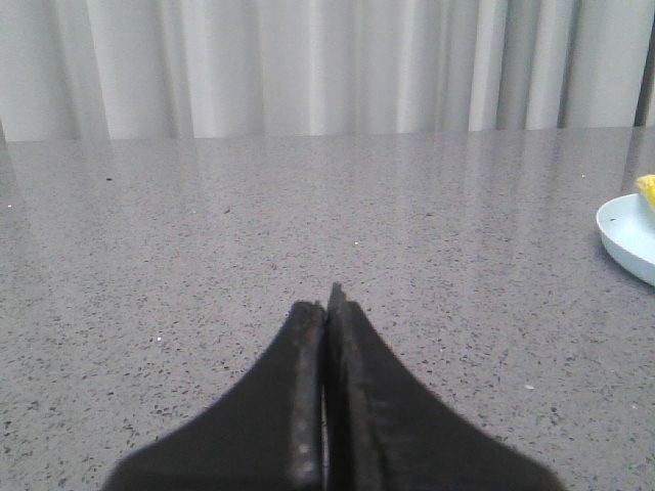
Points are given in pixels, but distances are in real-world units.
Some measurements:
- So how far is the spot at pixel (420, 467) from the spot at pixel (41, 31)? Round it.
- about 83 cm
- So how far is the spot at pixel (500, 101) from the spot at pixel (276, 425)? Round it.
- about 77 cm
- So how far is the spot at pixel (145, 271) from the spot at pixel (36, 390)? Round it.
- about 12 cm
